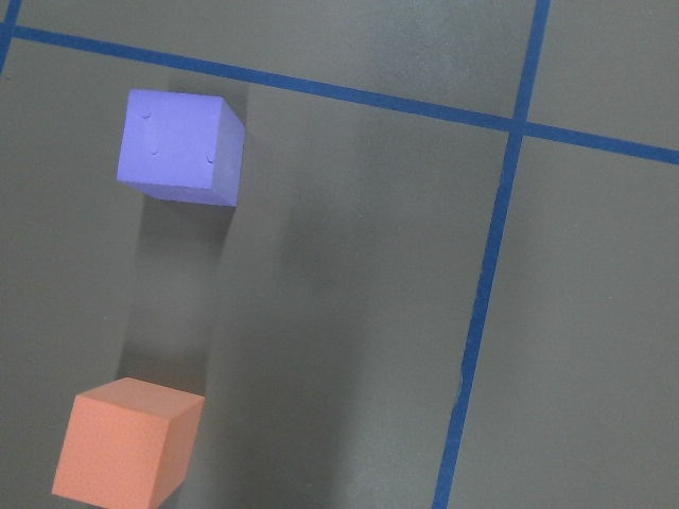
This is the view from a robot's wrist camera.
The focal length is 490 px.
Looking through the camera, pixel (393, 291) is about thirty-five centimetres away.
The depth at pixel (40, 346) is thirty-six centimetres.
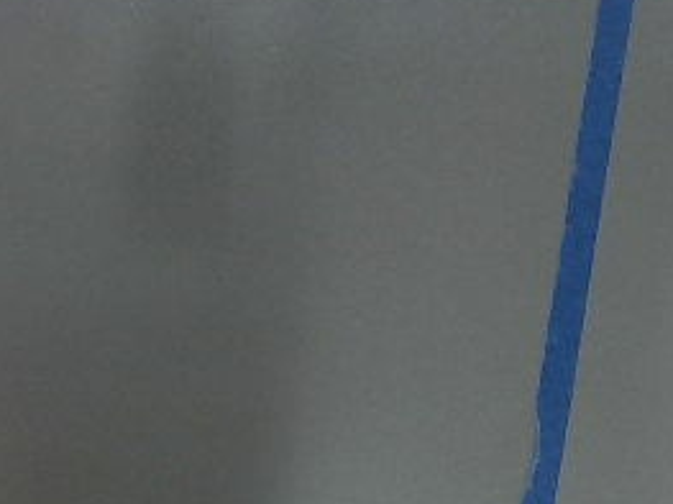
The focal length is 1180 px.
Looking through the camera, pixel (205, 277) is about thirty-five centimetres away.
The depth at pixel (344, 277) is thirty-five centimetres.
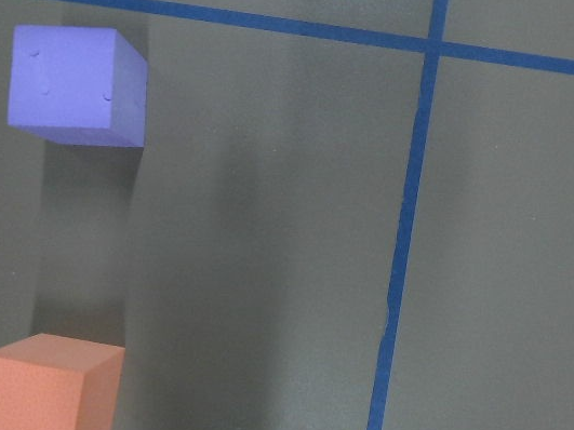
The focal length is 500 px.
Looking through the camera, pixel (432, 199) is about thirty-five centimetres away.
The depth at pixel (290, 417) is thirty-four centimetres.
